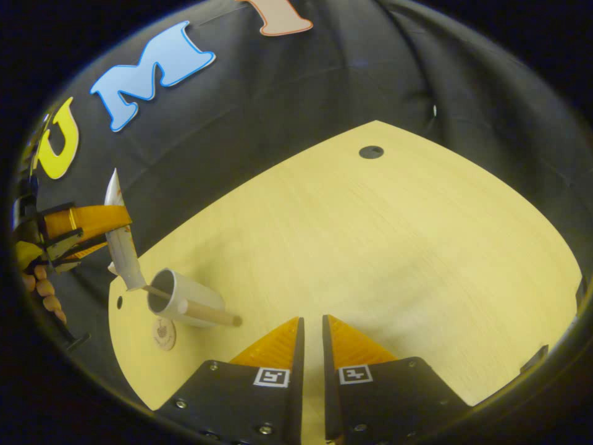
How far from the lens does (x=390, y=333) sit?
6.51 inches

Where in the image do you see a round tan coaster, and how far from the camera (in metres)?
[164,334], 0.266 metres

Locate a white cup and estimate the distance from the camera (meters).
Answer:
(191, 295), 0.216 meters

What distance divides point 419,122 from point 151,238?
3.401 ft

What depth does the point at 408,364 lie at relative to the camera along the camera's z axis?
5.9 centimetres

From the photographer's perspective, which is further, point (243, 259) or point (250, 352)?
point (243, 259)

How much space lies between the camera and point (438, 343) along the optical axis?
0.132 m

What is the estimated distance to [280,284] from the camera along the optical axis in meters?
0.262

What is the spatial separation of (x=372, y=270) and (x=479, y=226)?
0.580 ft

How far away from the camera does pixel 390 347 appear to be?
0.155 metres

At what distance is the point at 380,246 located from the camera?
9.45 inches

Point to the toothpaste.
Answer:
[120,247]

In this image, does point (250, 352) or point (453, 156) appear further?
point (453, 156)

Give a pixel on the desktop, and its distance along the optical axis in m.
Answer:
[383,247], 0.238 m

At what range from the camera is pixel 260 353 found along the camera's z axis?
88 millimetres

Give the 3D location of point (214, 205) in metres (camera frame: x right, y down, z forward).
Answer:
(-0.214, -0.050, 0.481)

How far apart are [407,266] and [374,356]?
162 millimetres

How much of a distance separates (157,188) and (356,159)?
546mm

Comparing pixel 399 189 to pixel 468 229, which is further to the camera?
pixel 399 189

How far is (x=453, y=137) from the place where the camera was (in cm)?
43.4

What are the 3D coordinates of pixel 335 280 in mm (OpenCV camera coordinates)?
(48, 83, 236)

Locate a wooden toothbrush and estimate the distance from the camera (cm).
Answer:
(217,315), 20.5 cm
